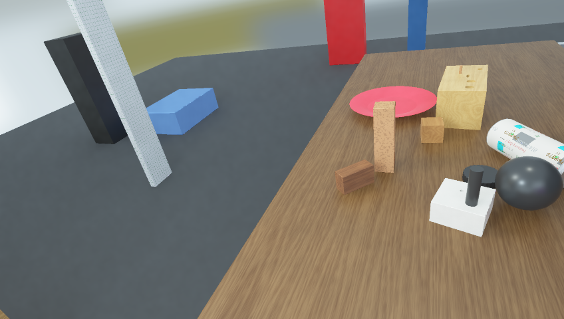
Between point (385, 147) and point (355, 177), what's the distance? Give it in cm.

7.2

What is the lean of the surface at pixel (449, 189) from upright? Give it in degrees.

90

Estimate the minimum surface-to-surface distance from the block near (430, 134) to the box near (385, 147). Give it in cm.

8.7

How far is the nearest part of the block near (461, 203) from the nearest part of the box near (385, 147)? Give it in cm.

8.9

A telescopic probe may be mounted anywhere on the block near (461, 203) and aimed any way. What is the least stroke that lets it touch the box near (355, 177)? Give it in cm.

10.1

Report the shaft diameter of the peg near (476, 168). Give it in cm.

1.4

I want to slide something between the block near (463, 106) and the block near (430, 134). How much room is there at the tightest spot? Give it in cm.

2.8

